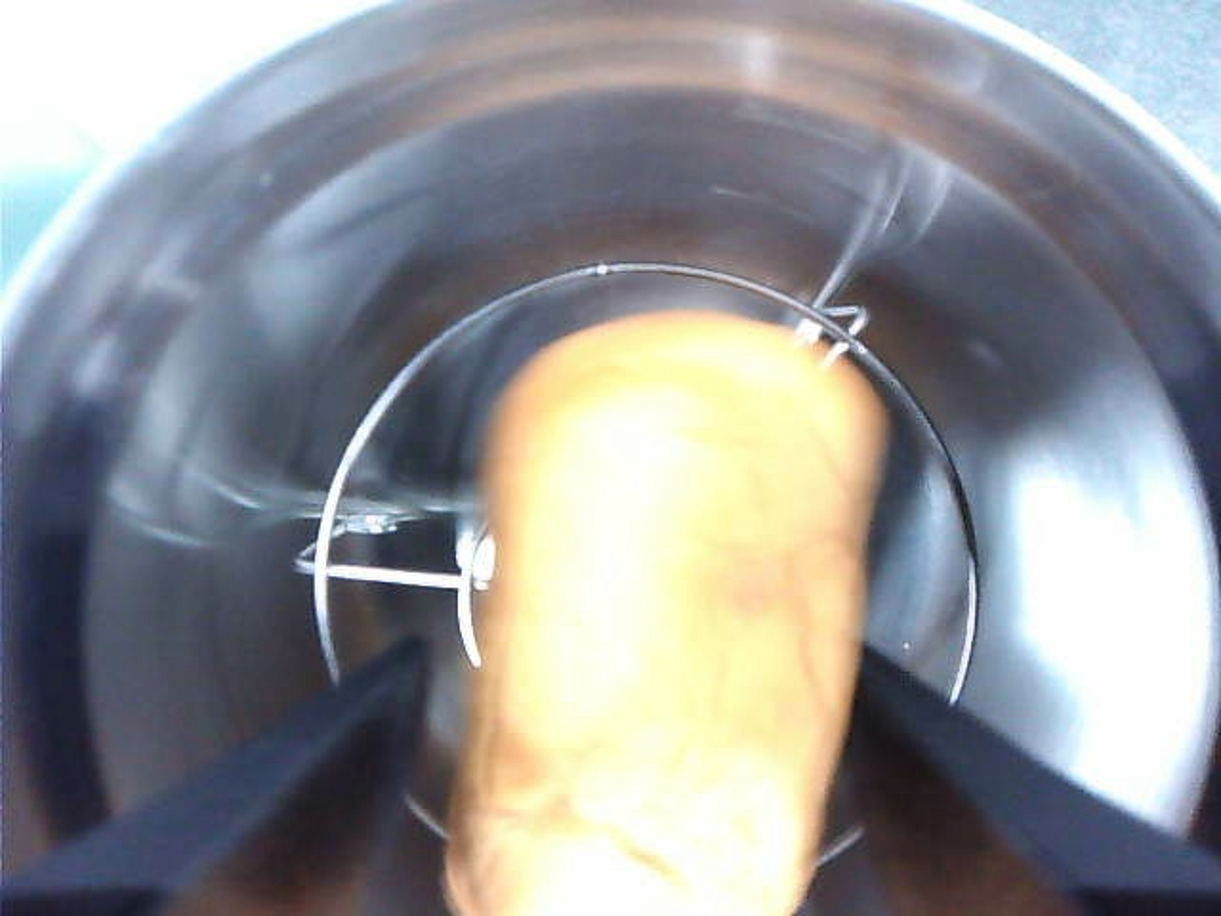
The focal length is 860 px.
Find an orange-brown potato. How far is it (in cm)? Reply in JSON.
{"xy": [668, 611], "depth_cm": 9.1}
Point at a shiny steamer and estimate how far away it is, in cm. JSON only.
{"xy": [1069, 382], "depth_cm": 12.9}
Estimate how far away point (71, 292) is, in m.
0.095
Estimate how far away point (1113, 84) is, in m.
0.210
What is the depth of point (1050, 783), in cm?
8.0
